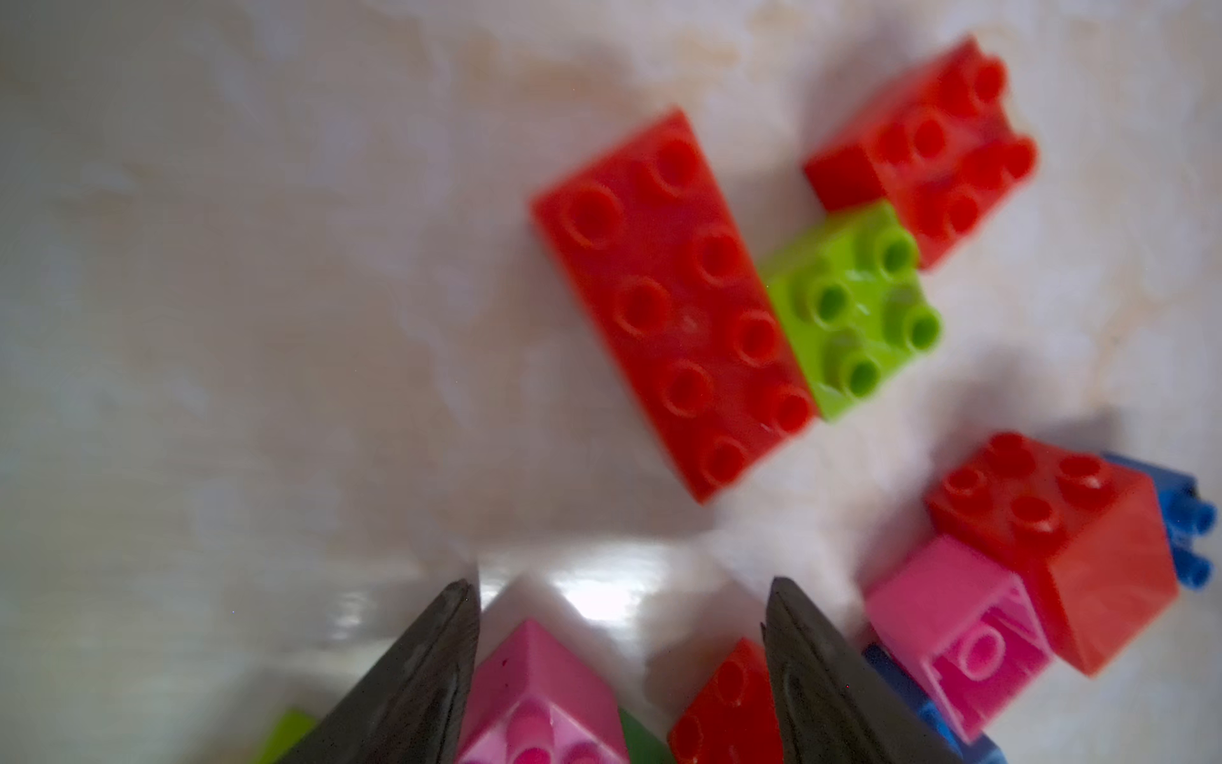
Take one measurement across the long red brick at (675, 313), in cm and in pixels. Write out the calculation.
True span ≈ 3.0 cm
Edge pixels: (608, 351), (755, 270)
Apparent span = √((755 - 608)² + (351 - 270)²) = 168 px
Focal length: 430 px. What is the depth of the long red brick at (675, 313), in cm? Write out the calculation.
Distance from the camera = focal length × true span / apparent span = 430 × 3.0 / 168 = 7.7 cm
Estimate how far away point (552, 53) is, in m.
0.083
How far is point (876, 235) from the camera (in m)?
0.084
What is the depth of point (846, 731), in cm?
6.8
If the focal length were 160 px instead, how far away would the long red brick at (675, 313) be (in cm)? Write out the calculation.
Distance from the camera = focal length × true span / apparent span = 160 × 3.0 / 168 = 2.9 cm
